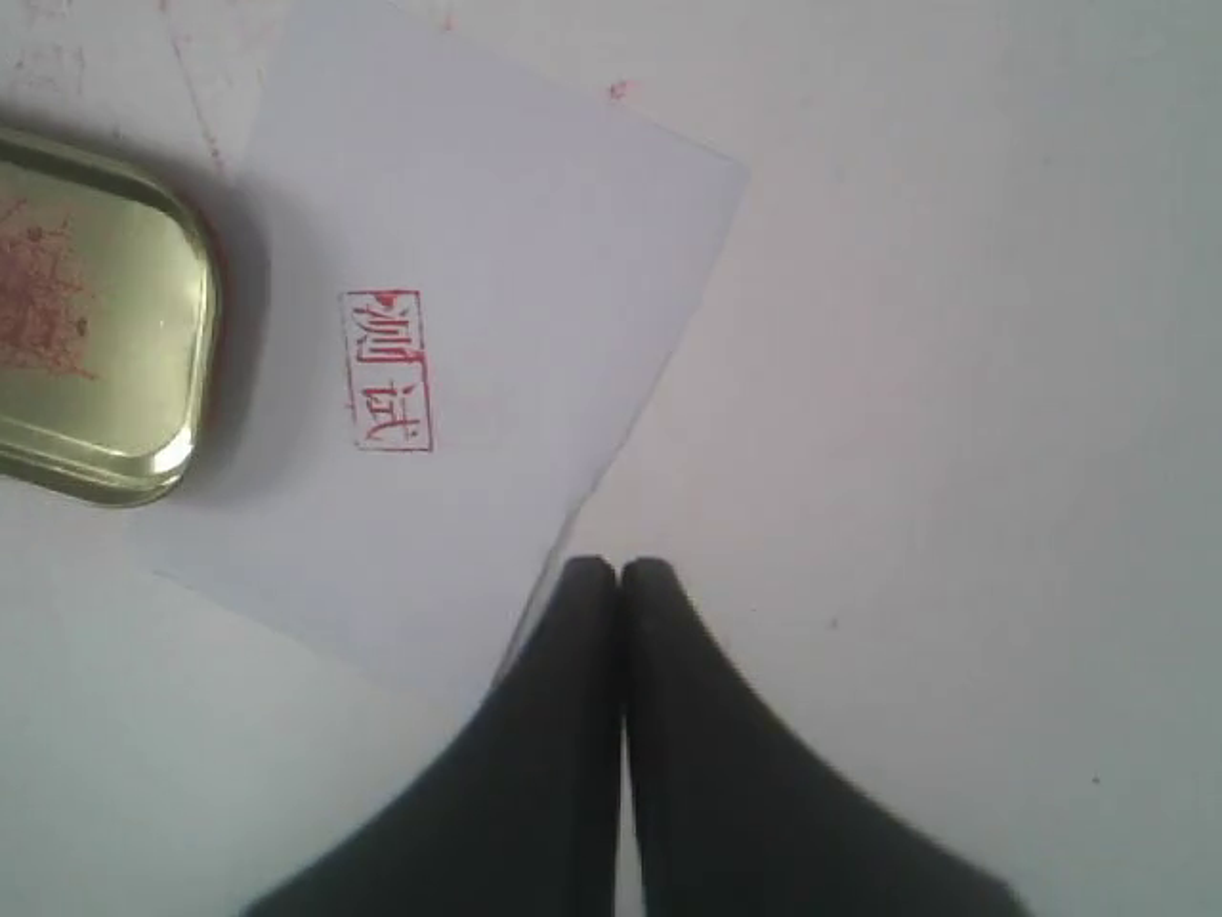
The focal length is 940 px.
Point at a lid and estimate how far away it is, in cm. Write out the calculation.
Location: (96, 323)
Endpoints: (109, 157), (109, 503)
Span in the image = 503 − 157 = 346 px
Physical span ≈ 8.4 cm
Depth = focal length × physical span ÷ span in the image = 940 × 8.4 ÷ 346 = 22.8 cm
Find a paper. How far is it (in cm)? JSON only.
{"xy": [478, 344], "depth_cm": 22.2}
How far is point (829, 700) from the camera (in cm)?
22.8
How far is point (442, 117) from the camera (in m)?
0.212
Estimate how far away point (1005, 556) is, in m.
0.214
